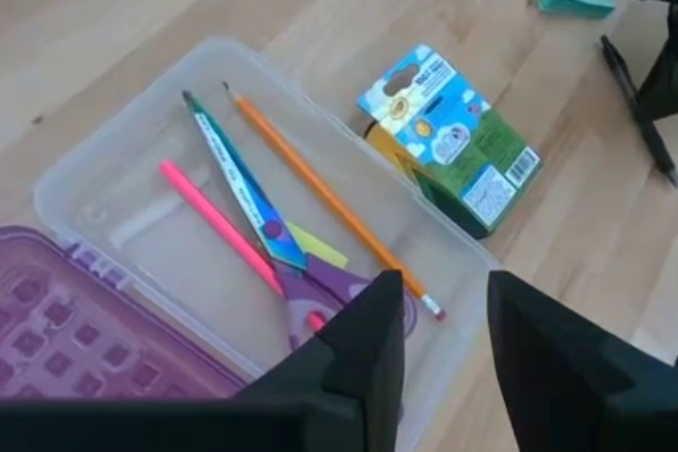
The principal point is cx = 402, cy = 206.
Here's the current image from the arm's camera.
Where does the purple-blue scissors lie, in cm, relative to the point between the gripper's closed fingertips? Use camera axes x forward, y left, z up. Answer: (16.5, 5.2, -2.4)
